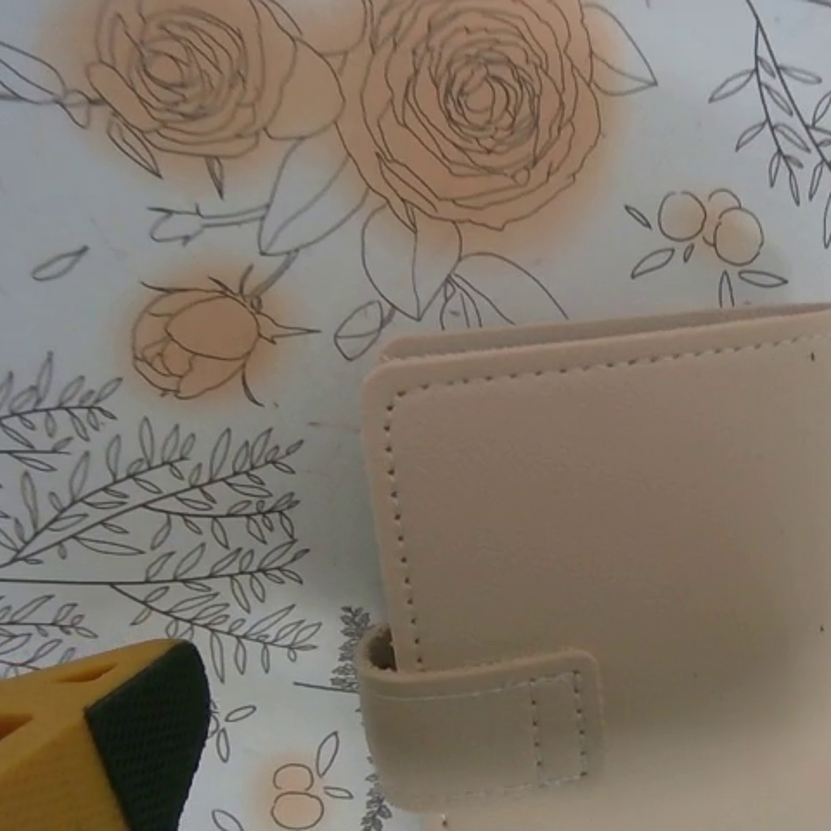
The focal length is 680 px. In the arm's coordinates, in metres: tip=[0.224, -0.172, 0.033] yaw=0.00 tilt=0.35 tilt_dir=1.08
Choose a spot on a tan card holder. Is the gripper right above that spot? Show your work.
Tan card holder: at (615, 497)
Where the gripper would land: (531, 669)
Offset right in the picture ≈ 0.011 m
Offset up in the picture ≈ 0.024 m
Picture right, in the arm's axes = (cos(yaw), sin(yaw)) = (cos(0.00), sin(0.00)) = (1.000, 0.000)
Picture up, in the arm's axes = (-sin(yaw), cos(yaw)) = (0.000, 1.000)
Move = offset right × picture right + offset up × picture up = 0.011 × (1.000, 0.000) + 0.024 × (0.000, 1.000) = (0.011, 0.024) m
Target = tip + move = (0.224, -0.172) + (0.011, 0.024) = (0.235, -0.148) m
Length of the move = √(0.011² + 0.024²) = 0.026 m
Lined up (within 0.02 m)? 0.026 ≥ 0.02, so no
